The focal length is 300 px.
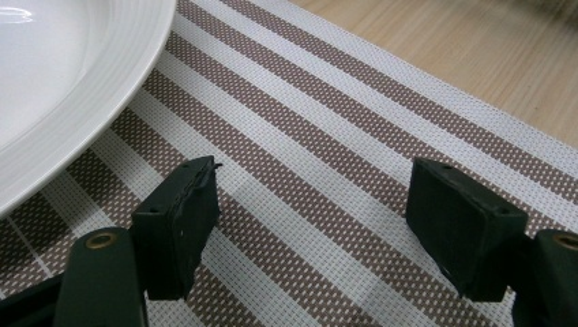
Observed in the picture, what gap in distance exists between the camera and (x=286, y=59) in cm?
14.4

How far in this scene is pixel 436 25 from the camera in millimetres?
158

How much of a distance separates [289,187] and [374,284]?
0.141 ft

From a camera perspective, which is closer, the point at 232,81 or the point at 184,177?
the point at 184,177

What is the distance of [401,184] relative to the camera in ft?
0.36

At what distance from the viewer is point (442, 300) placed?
9.1cm

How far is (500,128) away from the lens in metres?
0.12

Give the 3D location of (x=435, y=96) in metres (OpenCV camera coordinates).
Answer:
(0.067, -0.030, 0.132)

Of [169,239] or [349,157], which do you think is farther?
[349,157]

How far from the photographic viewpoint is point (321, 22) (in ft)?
0.52

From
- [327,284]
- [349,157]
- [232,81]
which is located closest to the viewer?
[327,284]

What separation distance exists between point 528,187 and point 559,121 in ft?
0.13

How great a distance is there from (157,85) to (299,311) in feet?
0.37

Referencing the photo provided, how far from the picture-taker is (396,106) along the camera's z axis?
0.423 feet

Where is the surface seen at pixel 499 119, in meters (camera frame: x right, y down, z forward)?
(0.091, -0.019, 0.126)

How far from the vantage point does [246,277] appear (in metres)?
0.09

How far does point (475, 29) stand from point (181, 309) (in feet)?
0.62

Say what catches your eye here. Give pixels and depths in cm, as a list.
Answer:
- placemat (327,157): 11.6 cm
